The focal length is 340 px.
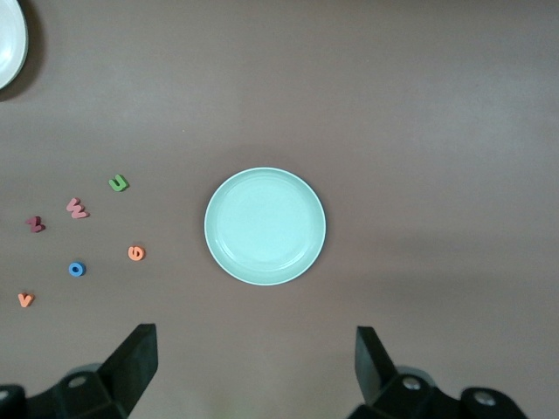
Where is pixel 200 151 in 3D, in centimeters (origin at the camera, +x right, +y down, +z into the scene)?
(-13.4, -9.8, 55.9)

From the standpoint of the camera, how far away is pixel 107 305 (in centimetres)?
60.7

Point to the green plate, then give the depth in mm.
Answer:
[265, 226], 575 mm

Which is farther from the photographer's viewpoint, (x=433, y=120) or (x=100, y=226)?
(x=100, y=226)

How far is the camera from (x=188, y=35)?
52.8 cm

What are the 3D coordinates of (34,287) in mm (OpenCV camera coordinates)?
(-446, 139, 603)

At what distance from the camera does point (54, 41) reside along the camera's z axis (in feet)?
1.75

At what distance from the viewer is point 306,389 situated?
62.9cm

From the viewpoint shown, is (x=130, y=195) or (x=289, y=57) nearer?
(x=289, y=57)

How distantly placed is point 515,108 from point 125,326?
767mm

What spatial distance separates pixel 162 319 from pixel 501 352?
0.62 metres

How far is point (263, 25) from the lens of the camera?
1.721ft

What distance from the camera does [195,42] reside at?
530mm

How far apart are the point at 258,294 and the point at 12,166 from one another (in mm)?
472

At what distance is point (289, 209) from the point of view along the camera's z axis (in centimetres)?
56.9

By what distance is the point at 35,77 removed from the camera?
0.54 m

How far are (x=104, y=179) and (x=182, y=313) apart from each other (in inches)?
10.66

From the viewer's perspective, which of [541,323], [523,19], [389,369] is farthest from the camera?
[541,323]
